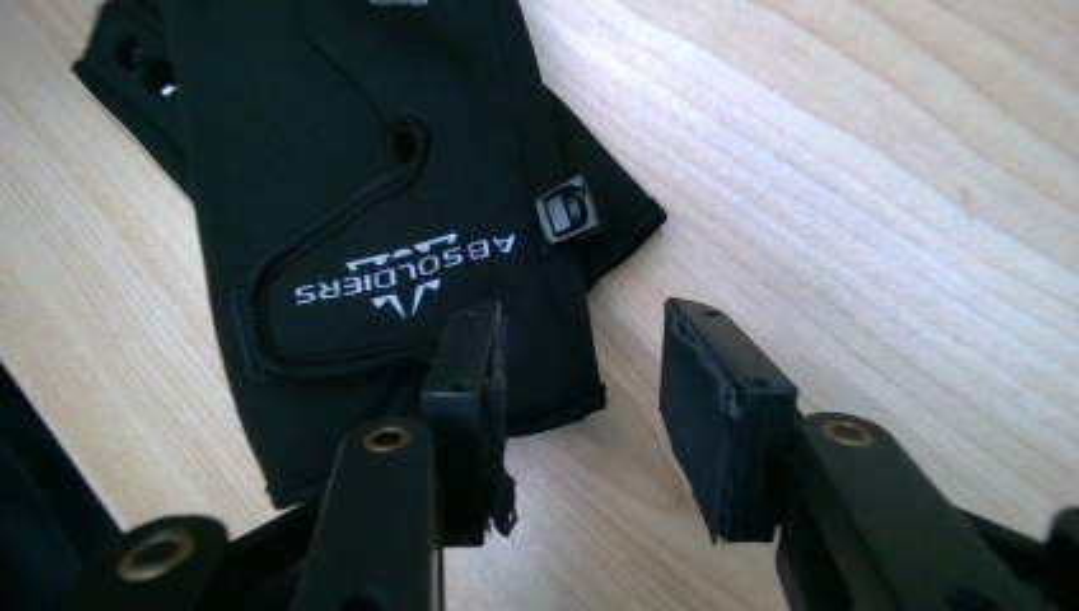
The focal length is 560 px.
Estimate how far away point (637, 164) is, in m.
0.150
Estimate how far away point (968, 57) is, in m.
0.140
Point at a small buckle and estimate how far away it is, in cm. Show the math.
Pixel: (568, 212)
Edge pixels: (556, 189), (580, 237)
Apparent size = √((580 - 556)² + (237 - 189)²) = 54 px
True size ≈ 1.2 cm
Depth = focal length × true size / apparent size = 560 × 1.2 / 54 = 12.4 cm
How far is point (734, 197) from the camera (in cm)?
14.4
